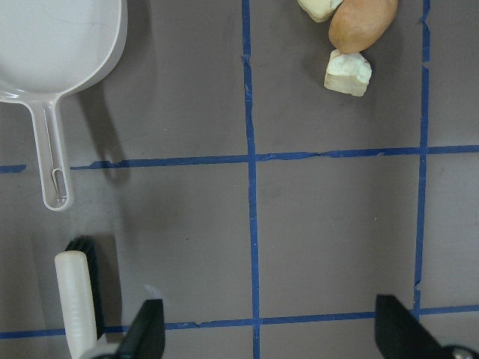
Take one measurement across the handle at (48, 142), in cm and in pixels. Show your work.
True size ~ 12.8 cm
Opposite edges: (42, 101), (59, 210)
Apparent size = sqrt((59 - 42)**2 + (210 - 101)**2) = 110 px
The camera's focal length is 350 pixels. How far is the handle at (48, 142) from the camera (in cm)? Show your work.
Distance = focal length * true size / apparent size = 350 * 12.8 / 110 = 40.7 cm
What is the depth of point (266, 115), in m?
0.47
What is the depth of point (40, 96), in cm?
42.6
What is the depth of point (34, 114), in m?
0.39
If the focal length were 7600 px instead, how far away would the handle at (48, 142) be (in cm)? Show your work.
Distance = focal length * true size / apparent size = 7600 * 12.8 / 110 = 884.4 cm
